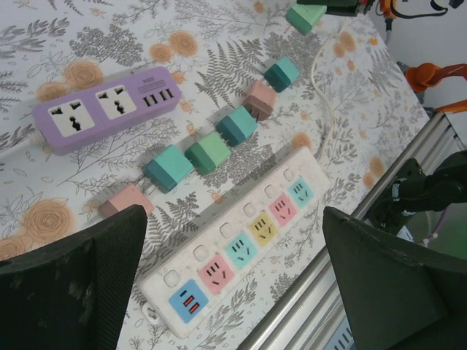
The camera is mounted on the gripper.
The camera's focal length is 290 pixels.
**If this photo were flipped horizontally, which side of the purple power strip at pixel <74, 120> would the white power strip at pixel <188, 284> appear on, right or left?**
Left

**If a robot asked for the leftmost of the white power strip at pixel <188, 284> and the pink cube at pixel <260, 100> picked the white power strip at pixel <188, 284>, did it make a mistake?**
No

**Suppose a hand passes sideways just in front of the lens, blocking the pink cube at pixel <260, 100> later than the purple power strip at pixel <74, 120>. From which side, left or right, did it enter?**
Left

